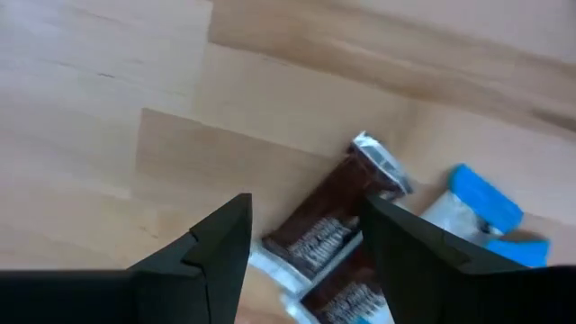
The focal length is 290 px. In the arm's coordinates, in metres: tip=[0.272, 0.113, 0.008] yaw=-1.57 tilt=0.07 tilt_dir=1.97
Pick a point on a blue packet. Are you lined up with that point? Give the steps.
Blue packet: at (483, 204)
Going straight down, the gripper lands at: (314, 197)
Offset right in the image ≈ 0.068 m
Offset up in the image ≈ -0.002 m
Image right, in the arm's axes = (cos(yaw), sin(yaw)) = (cos(-1.57), sin(-1.57)) = (0.001, -1.000)
Image up, in the arm's axes = (-sin(yaw), cos(yaw)) = (1.000, 0.001)
Move = offset right × image right + offset up × image up = 0.068 × (0.001, -1.000) + (-0.002) × (1.000, 0.001) = (-0.002, -0.068) m
New position = tip + move = (0.272, 0.113) + (-0.002, -0.068) = (0.270, 0.045) m
Length of the move = √((-0.002)² + (-0.068)²) = 0.068 m
Lined up (within 0.02 m)? 0.068 ≥ 0.02, so no
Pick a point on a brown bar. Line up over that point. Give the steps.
Brown bar: at (326, 226)
Going straight down, the gripper lands at: (314, 197)
Offset right in the image ≈ 0.005 m
Offset up in the image ≈ -0.011 m
Image right, in the arm's axes = (cos(yaw), sin(yaw)) = (cos(-1.57), sin(-1.57)) = (0.001, -1.000)
Image up, in the arm's axes = (-sin(yaw), cos(yaw)) = (1.000, 0.001)
Move = offset right × image right + offset up × image up = 0.005 × (0.001, -1.000) + (-0.011) × (1.000, 0.001) = (-0.011, -0.005) m
New position = tip + move = (0.272, 0.113) + (-0.011, -0.005) = (0.261, 0.108) m
Length of the move = √((-0.011)² + (-0.005)²) = 0.012 m
Lined up before the move (within 0.02 m)? 0.012 < 0.02, so yes
